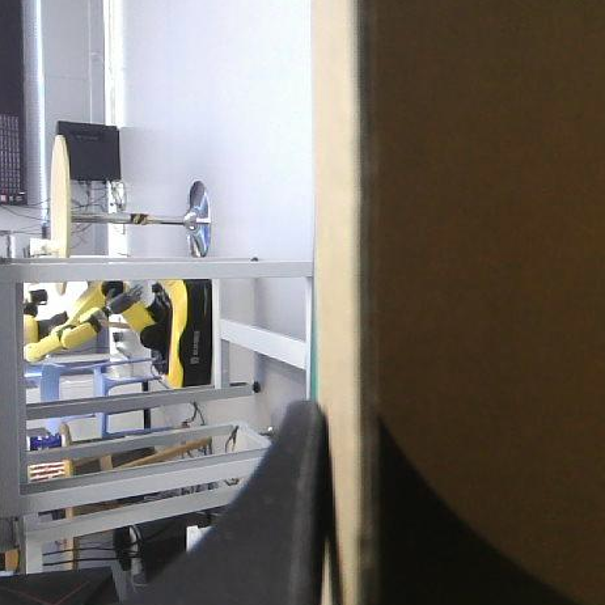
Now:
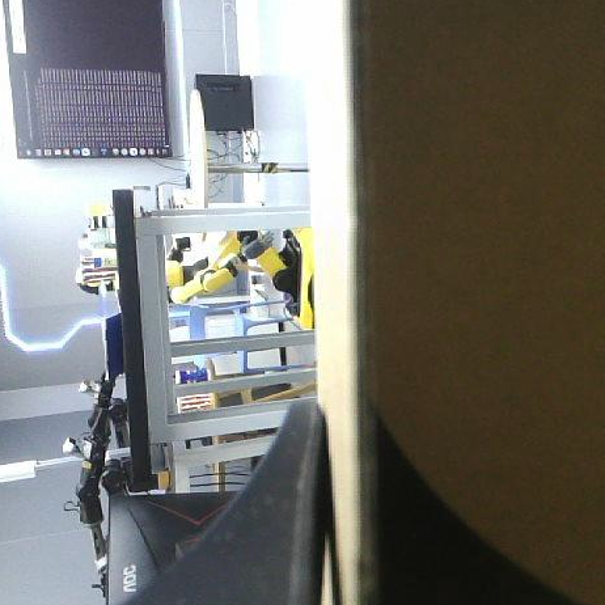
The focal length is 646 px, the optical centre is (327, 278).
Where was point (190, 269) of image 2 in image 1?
[46, 323]
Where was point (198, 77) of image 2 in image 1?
[60, 124]
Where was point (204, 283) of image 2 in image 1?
[63, 339]
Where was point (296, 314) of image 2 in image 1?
[164, 373]
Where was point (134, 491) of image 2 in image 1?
out of view
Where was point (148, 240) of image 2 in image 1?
[5, 288]
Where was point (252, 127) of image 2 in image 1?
[118, 178]
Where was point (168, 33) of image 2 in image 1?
[28, 77]
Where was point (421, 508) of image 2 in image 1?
on the gripper
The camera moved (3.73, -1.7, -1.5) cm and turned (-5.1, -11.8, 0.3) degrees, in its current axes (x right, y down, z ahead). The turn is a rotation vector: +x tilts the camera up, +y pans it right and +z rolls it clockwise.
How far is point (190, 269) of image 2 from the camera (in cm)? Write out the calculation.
Match in image 1: (46, 323)
Lens distortion: small
Corrected for the turn = (46, 323) rotated by (5.1, 11.8, -0.3) degrees = (194, 265)
Parallax in x = 194 - 190 = 4 px, too small to triangulate
Depth by eye: about 423.2 cm
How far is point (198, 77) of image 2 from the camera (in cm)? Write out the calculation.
Match in image 1: (60, 124)
Lens distortion: small
Corrected for the turn = (60, 124) rotated by (5.1, 11.8, -0.3) degrees = (200, 74)
Parallax in y = 74 - 77 = -3 px, too small to triangulate
Depth by eye: about 506.4 cm
